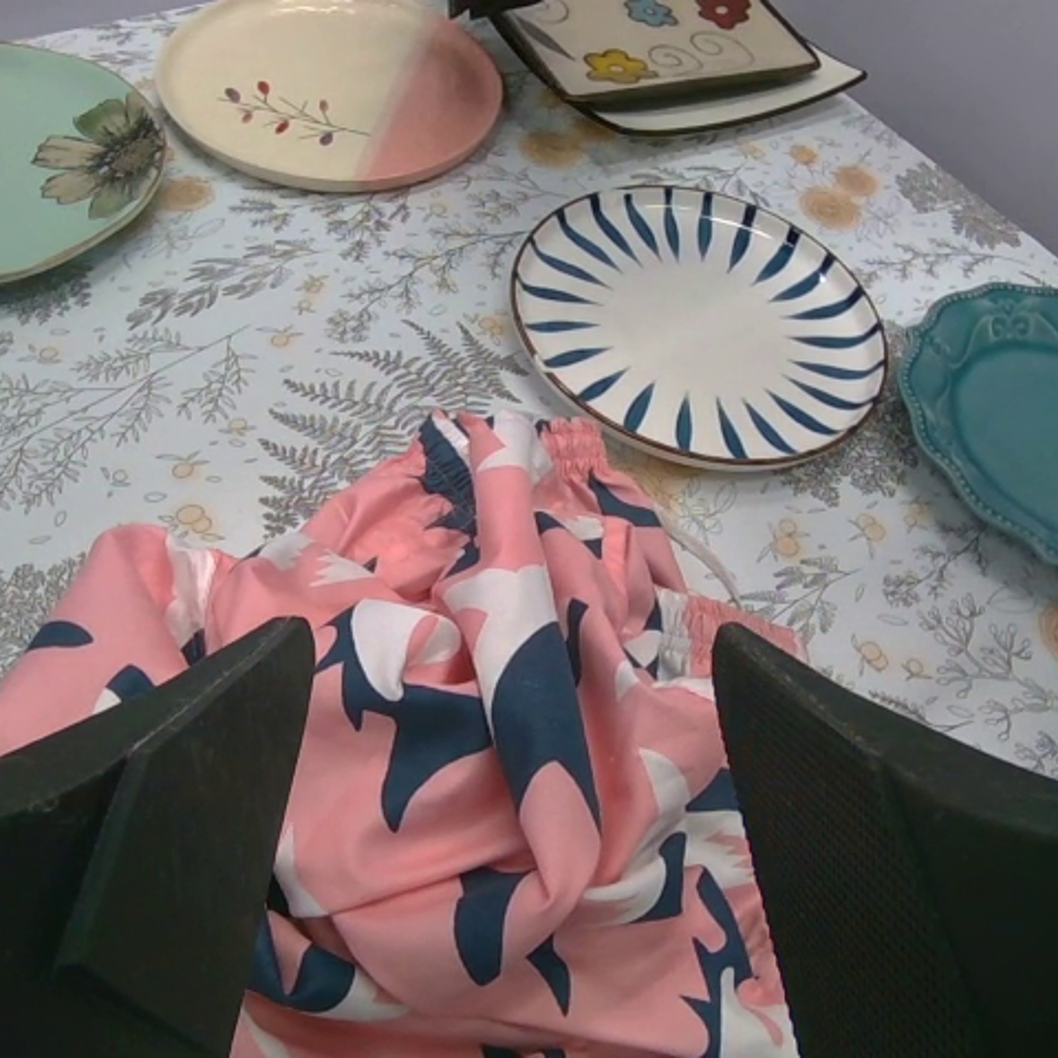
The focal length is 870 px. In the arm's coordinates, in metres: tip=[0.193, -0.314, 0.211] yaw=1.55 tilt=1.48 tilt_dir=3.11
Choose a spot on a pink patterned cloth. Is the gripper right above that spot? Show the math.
Pink patterned cloth: at (466, 743)
Where the gripper would land: (445, 817)
Offset right in the picture ≈ 0.004 m
Offset up in the picture ≈ 0.017 m
Picture right, in the arm's axes = (cos(yaw), sin(yaw)) = (cos(1.55), sin(1.55)) = (0.021, 1.000)
Picture up, in the arm's axes = (-sin(yaw), cos(yaw)) = (-1.000, 0.021)
Move = offset right × picture right + offset up × picture up = 0.004 × (0.021, 1.000) + 0.017 × (-1.000, 0.021) = (-0.017, 0.004) m
Target = tip + move = (0.193, -0.314) + (-0.017, 0.004) = (0.176, -0.310) m
Length of the move = √((-0.017)² + 0.004²) = 0.017 m
Lined up (within 0.02 m)? 0.017 < 0.02, so yes
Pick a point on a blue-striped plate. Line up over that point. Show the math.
Blue-striped plate: at (691, 318)
Where the gripper would land: (445, 817)
Offset right in the picture ≈ 0.123 m
Offset up in the picture ≈ 0.292 m
Picture right, in the arm's axes = (cos(yaw), sin(yaw)) = (cos(1.55), sin(1.55)) = (0.021, 1.000)
Picture up, in the arm's axes = (-sin(yaw), cos(yaw)) = (-1.000, 0.021)
Move = offset right × picture right + offset up × picture up = 0.123 × (0.021, 1.000) + 0.292 × (-1.000, 0.021) = (-0.289, 0.129) m
Target = tip + move = (0.193, -0.314) + (-0.289, 0.129) = (-0.096, -0.185) m
Length of the move = √((-0.289)² + 0.129²) = 0.316 m
Lined up before the move (within 0.02 m)? 0.316 ≥ 0.02, so no
